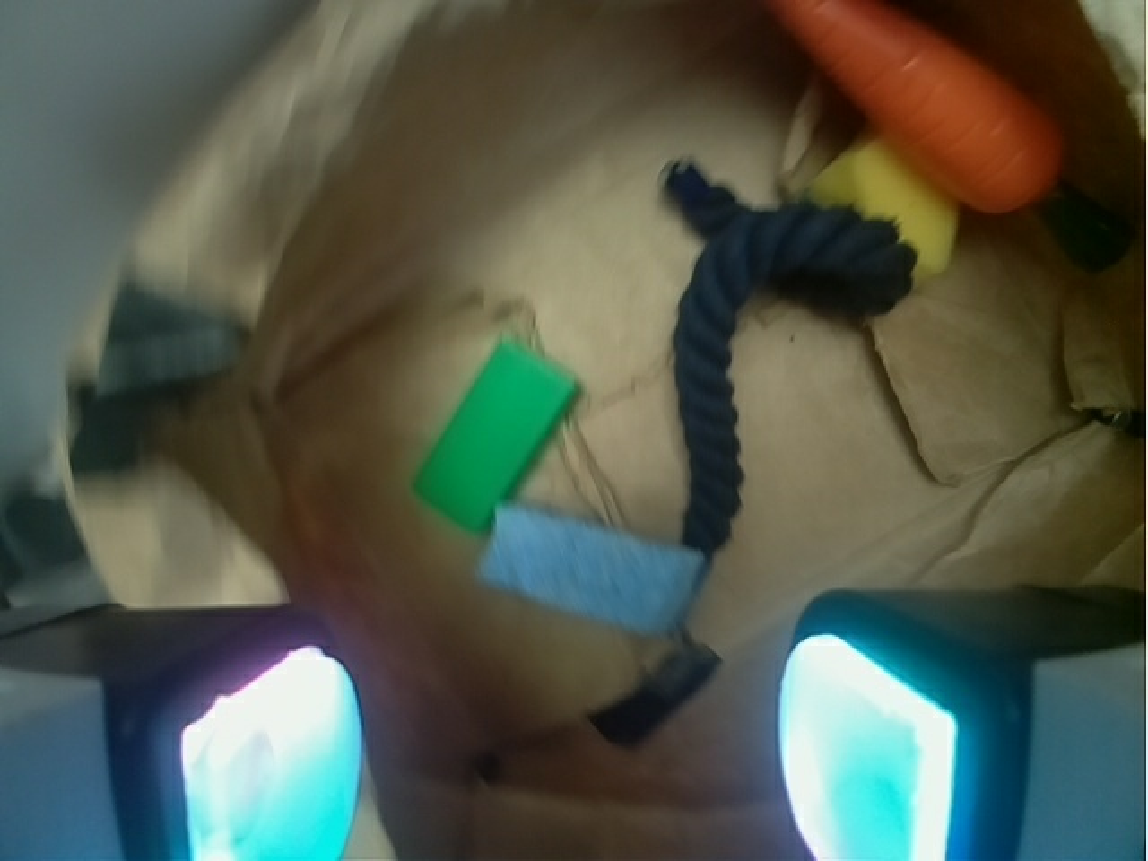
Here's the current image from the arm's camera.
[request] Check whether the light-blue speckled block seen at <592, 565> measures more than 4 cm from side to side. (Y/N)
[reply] N.
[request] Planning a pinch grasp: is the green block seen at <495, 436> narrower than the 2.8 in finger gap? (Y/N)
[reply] Y.
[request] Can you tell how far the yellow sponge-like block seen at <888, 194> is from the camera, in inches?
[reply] 6.3 in.
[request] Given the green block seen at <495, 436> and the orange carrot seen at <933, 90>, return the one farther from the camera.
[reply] The green block.
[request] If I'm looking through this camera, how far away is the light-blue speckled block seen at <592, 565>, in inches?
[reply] 6.7 in.
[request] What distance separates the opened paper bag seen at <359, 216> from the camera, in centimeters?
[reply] 17.7 cm.
